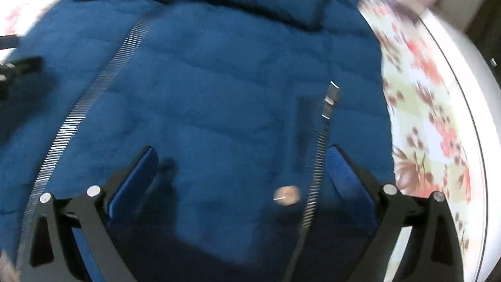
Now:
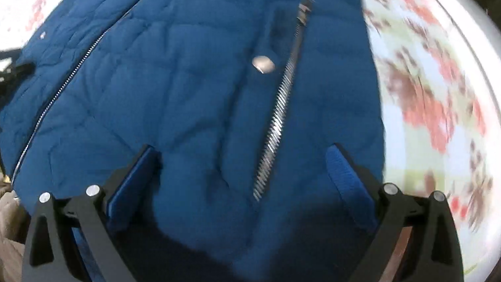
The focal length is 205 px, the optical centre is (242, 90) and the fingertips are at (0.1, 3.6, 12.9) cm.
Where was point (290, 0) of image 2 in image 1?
[313, 82]
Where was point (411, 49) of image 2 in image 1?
[420, 126]
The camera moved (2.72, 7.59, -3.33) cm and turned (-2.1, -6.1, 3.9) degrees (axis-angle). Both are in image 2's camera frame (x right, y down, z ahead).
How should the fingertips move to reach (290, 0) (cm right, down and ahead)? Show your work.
Match in image 1: (313, 82)
Lens distortion: too large to triangulate
Estimated depth ≈ 19.4 cm
Right of the camera ≈ 4.9 cm
Down from the camera ≈ -9.3 cm
From the fingertips = (right, down, depth) - fingertips = (4.9, -9.3, 19.4) - (0.1, 3.6, 12.9) = (4.8, -12.9, 6.5) cm
Would the fingertips close on that exact spot? no
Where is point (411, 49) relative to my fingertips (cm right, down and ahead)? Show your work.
Match in image 1: (420, 126)
Lens distortion: too large to triangulate
Estimated depth ≈ 19.1 cm
Right of the camera ≈ 21.6 cm
Down from the camera ≈ -5.3 cm
From the fingertips = (right, down, depth) - fingertips = (21.6, -5.3, 19.1) - (0.1, 3.6, 12.9) = (21.5, -8.9, 6.2) cm
Would the fingertips close on that exact spot? no
